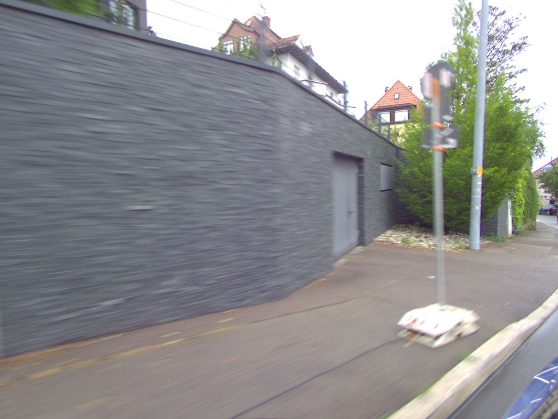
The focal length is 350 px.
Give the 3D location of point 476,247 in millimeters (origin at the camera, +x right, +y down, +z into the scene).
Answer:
(5931, 1077, 10614)

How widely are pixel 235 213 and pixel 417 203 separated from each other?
31.9ft

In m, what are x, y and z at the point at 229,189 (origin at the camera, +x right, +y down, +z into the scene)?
(-0.59, -0.23, 4.11)

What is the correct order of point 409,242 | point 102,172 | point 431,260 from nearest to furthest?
1. point 102,172
2. point 431,260
3. point 409,242

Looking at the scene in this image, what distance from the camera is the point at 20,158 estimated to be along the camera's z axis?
9.11 ft

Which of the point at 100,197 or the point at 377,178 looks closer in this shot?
the point at 100,197

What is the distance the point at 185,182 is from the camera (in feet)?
12.2

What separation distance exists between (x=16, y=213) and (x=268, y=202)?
8.78ft

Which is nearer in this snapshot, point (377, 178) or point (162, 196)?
point (162, 196)

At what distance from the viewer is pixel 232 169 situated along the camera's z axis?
13.4 feet

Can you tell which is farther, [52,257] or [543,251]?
[543,251]

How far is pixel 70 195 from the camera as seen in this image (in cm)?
300

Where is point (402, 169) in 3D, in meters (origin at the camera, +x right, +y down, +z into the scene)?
(4.61, -1.44, 13.05)

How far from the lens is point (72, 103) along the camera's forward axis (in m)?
2.99

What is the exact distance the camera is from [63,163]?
2.99 metres

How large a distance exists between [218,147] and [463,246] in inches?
358

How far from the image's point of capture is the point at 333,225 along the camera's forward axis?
24.5 feet

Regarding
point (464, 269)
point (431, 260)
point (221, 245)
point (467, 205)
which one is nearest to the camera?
point (221, 245)

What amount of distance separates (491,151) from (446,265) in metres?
5.67

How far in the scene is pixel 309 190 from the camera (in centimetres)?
565

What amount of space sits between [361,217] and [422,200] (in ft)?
12.9

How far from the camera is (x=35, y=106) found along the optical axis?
281cm

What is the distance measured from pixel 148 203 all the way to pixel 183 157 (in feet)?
1.99
